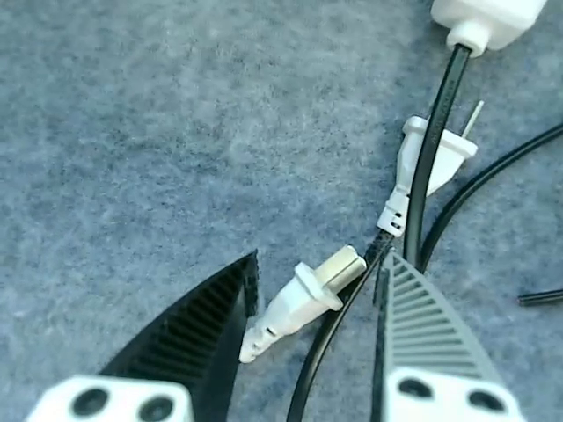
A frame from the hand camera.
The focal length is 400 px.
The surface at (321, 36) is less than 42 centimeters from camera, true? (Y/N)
Y.

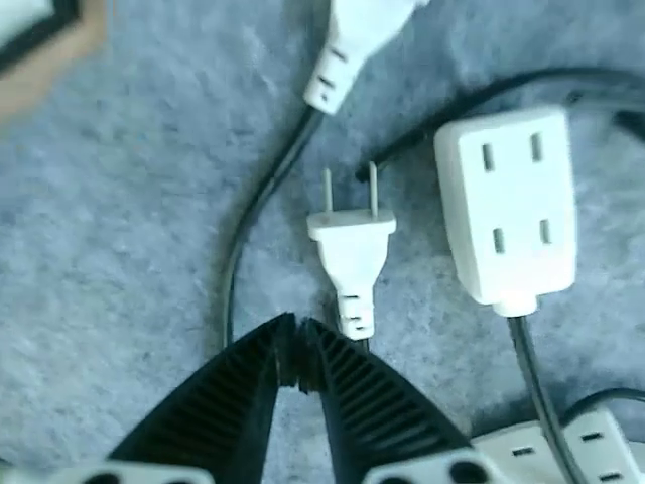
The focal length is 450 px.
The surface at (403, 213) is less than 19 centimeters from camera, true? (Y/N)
Y.

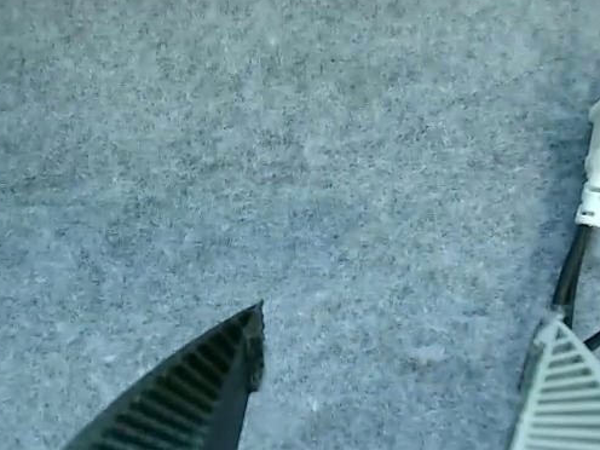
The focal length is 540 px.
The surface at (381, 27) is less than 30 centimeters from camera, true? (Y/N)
Y.

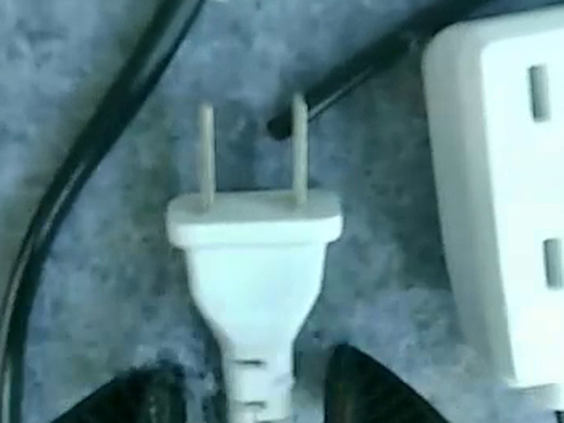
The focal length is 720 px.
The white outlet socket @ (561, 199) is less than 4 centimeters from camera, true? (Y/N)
N.

